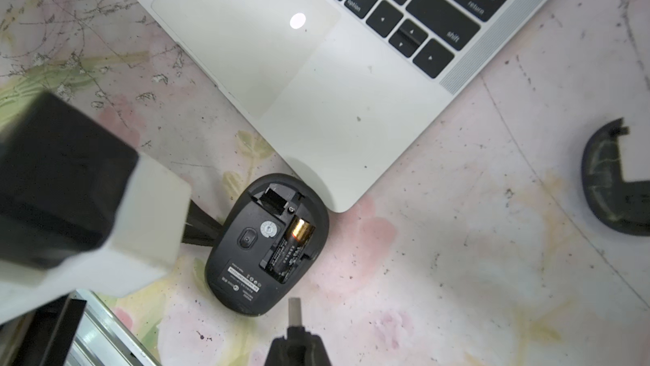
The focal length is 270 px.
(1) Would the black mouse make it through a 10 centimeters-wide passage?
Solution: yes
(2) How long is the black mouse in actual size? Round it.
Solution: 9 centimeters
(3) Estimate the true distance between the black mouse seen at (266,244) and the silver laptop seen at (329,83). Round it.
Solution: 10 centimeters
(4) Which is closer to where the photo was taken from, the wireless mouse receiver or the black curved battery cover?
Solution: the wireless mouse receiver
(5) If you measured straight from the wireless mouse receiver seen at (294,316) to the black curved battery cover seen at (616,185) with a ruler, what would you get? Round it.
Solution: 17 centimeters
